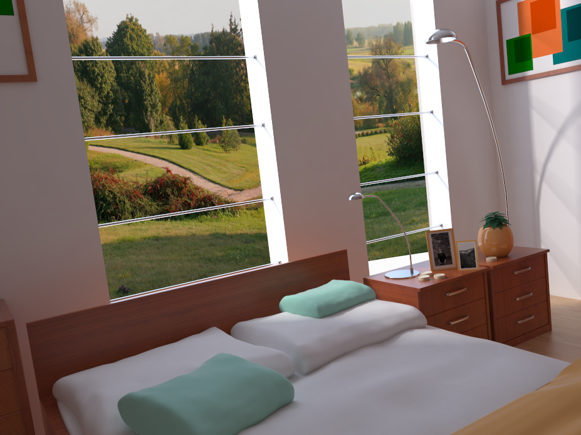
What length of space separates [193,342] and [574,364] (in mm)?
1277

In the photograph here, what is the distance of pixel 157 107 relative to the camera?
180 inches

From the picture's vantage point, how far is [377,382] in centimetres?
169

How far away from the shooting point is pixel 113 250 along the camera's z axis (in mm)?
4419

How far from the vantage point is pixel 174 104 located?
4622 mm

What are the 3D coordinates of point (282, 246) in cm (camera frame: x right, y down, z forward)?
(-4, 15, 284)

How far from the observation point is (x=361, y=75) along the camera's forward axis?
514 centimetres

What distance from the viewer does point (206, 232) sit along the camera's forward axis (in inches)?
189

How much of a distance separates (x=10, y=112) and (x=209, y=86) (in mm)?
2715

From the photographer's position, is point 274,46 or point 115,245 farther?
point 115,245

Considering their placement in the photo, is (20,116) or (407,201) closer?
(20,116)

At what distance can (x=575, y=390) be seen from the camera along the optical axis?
1.43 meters

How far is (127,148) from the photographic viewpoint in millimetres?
4454

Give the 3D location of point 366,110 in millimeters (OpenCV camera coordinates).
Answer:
(713, -998, 5181)

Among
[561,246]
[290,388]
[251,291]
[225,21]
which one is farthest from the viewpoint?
[225,21]

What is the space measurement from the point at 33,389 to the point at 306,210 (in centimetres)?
147

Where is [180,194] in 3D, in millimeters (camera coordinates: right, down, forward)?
(-925, -194, 4675)

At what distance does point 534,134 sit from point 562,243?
68 centimetres

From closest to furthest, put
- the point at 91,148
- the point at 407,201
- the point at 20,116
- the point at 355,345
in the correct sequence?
the point at 355,345, the point at 20,116, the point at 91,148, the point at 407,201

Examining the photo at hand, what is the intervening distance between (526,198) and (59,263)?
107 inches

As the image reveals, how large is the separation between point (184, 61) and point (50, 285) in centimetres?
287

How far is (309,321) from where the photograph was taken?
2.13 m

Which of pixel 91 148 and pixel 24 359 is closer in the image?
pixel 24 359
